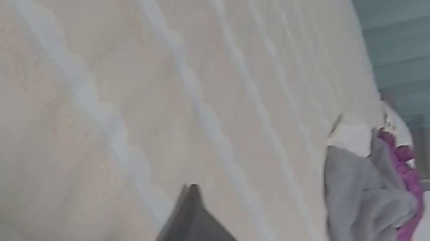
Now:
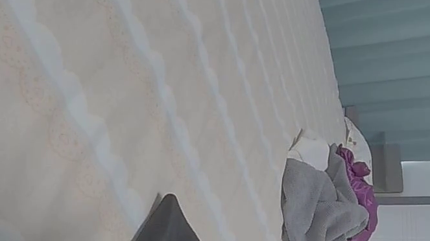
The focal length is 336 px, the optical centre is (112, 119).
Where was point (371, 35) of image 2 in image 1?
[402, 13]
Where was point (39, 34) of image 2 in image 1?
[36, 14]
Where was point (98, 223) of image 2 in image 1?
[118, 224]
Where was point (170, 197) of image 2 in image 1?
[194, 189]
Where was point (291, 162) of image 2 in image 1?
[332, 150]
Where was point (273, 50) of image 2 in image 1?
[303, 31]
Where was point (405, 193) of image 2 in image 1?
out of view
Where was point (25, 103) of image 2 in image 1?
[23, 90]
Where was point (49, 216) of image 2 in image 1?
[59, 219]
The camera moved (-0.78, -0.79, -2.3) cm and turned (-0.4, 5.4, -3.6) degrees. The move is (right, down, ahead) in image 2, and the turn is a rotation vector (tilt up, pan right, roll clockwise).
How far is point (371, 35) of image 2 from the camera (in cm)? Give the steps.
Same point in image 1: (402, 13)
Lens distortion: too large to triangulate
Depth by eye ≈ 124.1 cm
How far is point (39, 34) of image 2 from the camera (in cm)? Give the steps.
Same point in image 1: (36, 14)
Lens distortion: too large to triangulate
Depth by eye ≈ 16.5 cm
